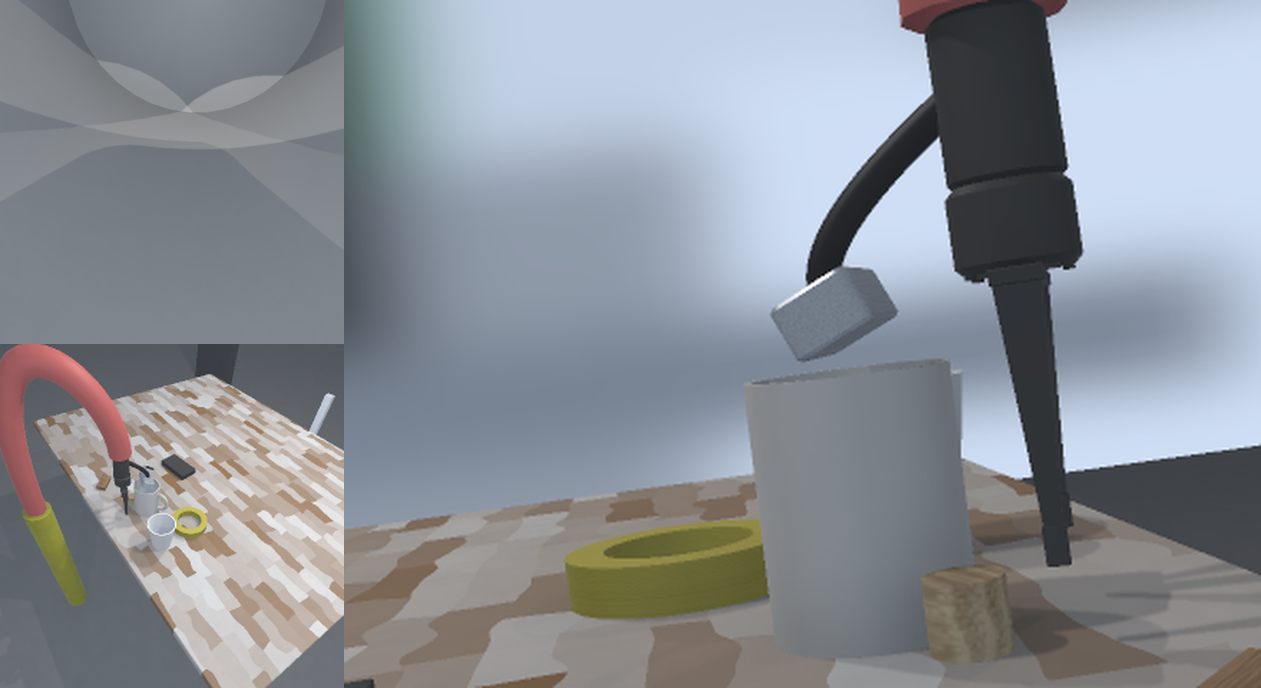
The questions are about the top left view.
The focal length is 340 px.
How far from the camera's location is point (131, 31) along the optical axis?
0.337 ft

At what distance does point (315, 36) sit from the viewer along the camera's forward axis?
3.85 inches

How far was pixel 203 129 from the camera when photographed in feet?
0.32

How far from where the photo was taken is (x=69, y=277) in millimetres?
41

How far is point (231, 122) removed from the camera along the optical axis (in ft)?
0.32

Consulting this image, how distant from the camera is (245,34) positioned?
0.331 feet

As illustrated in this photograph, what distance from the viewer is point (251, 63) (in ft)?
0.34

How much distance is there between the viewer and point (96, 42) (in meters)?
0.10

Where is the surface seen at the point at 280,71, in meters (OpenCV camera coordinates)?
(0.035, -0.032, 0.105)

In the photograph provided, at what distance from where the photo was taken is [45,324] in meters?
0.04

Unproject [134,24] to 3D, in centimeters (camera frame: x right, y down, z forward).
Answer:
(-1.1, -4.5, 10.2)

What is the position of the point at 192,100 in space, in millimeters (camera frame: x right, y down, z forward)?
(7, -24, 111)
